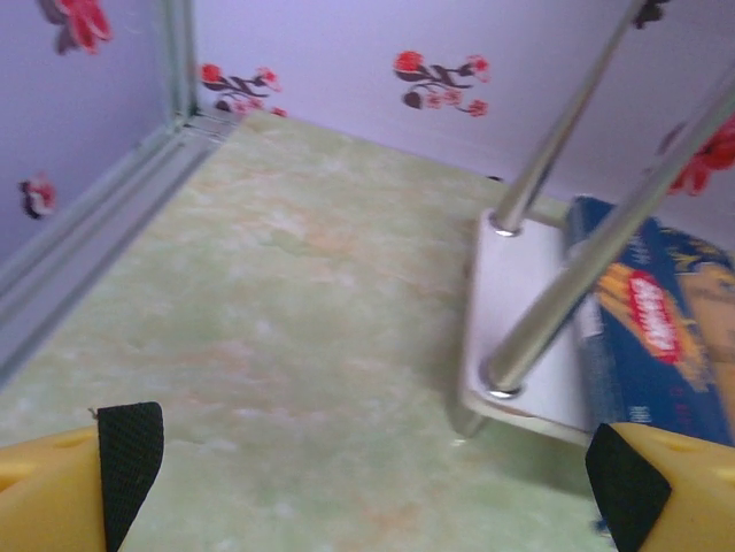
Checking: how far is the shelf seen at (517, 334) from my camera right now?
(A) 486 millimeters (B) 121 millimeters (C) 243 millimeters (D) 61 millimeters
C
If you stretched a string from the surface at (124, 69) straight to the surface at (6, 228), how long would it be?
(A) 829 millimeters (B) 199 millimeters (C) 97 millimeters (D) 406 millimeters
B
Depth difference? the surface at (51, 200) vs. the surface at (461, 453).
(A) 62 millimeters (B) 36 millimeters (C) 107 millimeters
C
